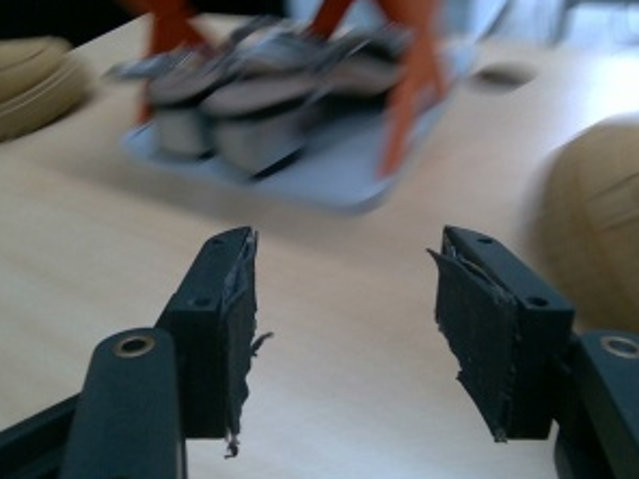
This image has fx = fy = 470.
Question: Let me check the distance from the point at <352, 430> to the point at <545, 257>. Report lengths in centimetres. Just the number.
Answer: 14.3

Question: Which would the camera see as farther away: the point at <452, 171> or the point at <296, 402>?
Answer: point at <452, 171>

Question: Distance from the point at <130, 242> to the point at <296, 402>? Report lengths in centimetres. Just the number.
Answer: 17.1

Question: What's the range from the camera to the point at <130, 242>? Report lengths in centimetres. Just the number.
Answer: 31.8

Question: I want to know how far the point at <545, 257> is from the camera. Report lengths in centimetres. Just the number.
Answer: 26.1

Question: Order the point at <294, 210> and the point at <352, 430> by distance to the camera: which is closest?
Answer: point at <352, 430>

